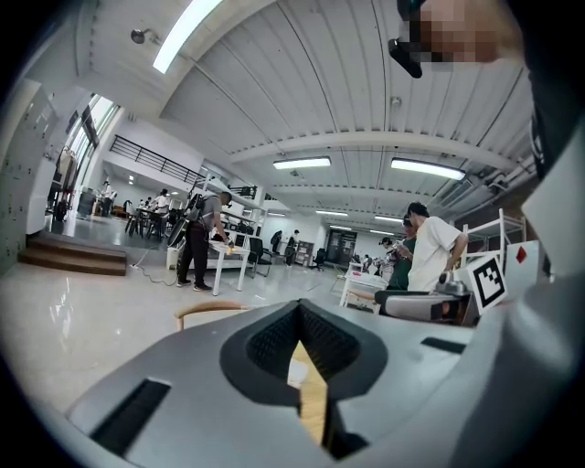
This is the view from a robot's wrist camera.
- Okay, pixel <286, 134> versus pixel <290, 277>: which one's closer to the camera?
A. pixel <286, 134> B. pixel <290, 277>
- A. pixel <286, 134>
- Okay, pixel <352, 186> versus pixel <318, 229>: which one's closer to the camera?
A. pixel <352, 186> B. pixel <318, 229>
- A. pixel <352, 186>
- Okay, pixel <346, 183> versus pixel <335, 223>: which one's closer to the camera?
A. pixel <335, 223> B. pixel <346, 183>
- B. pixel <346, 183>
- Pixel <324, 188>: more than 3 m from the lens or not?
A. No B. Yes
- B. Yes
